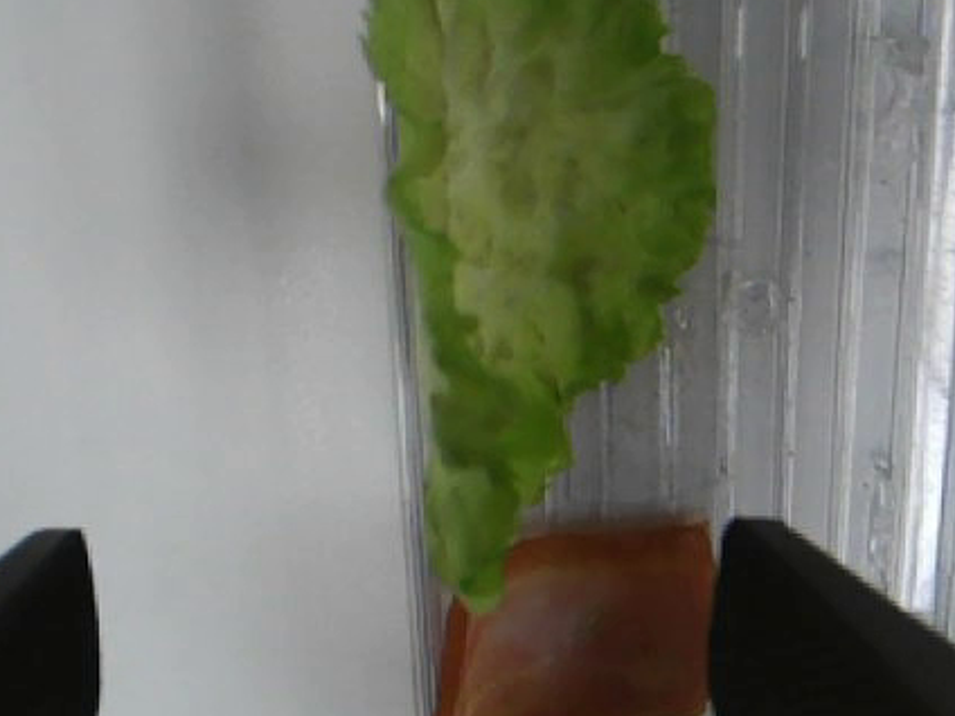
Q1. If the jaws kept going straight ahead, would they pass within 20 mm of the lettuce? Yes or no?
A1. no

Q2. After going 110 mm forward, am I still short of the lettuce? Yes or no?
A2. no

